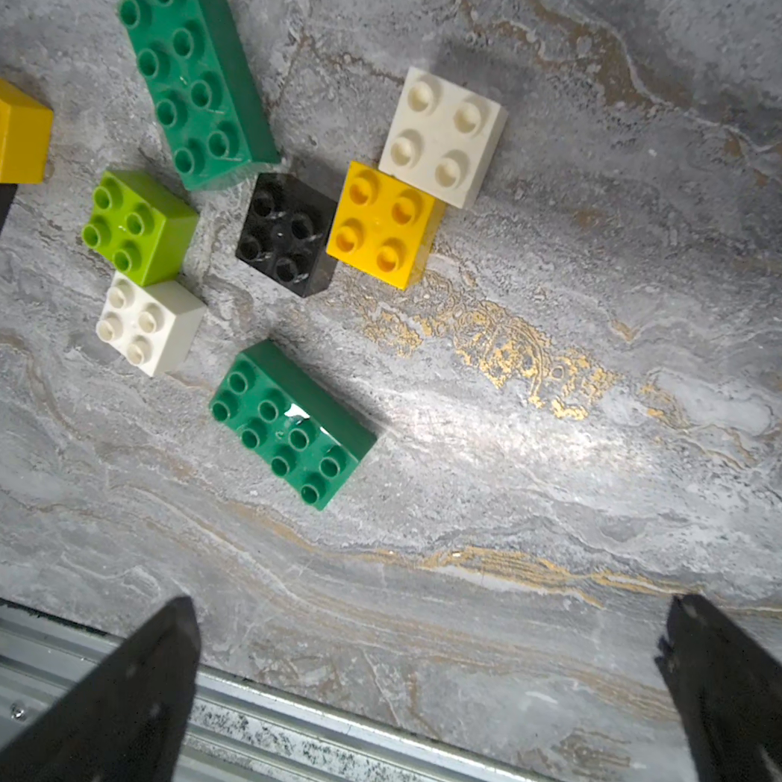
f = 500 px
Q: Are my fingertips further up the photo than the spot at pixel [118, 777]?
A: Yes
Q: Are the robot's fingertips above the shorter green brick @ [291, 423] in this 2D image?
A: No
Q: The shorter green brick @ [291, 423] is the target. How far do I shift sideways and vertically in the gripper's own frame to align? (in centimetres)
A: Left by 6.2 centimetres and down by 3.1 centimetres
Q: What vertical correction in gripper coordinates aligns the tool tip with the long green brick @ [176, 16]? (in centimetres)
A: Up by 10.4 centimetres
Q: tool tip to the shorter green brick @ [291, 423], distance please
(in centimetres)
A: Around 12.5 centimetres
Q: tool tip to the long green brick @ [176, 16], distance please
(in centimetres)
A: Around 19.8 centimetres
